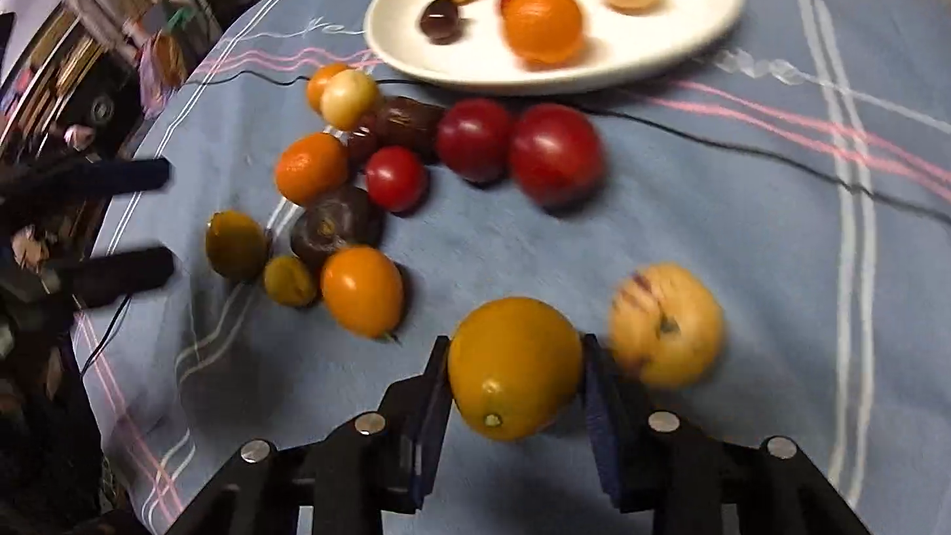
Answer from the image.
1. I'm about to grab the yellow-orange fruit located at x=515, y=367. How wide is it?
Approx. 3.5 cm.
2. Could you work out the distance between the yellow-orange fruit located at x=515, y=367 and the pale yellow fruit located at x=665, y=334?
Approx. 5.2 cm.
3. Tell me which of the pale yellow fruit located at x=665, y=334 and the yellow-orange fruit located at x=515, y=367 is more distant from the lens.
The pale yellow fruit.
